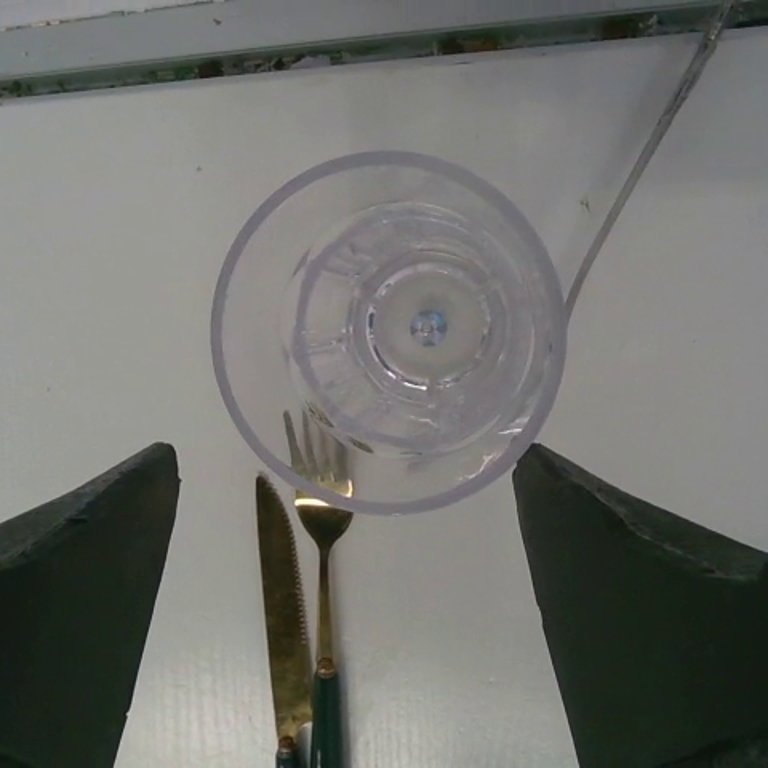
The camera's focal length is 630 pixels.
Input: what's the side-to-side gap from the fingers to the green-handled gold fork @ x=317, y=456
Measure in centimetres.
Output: Around 1.2 cm left.
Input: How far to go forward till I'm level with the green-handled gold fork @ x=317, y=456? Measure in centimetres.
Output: It's 5.3 cm.
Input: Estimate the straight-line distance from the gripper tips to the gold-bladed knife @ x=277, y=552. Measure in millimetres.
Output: I'd put it at 123 mm.
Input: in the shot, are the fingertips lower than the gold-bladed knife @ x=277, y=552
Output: No.
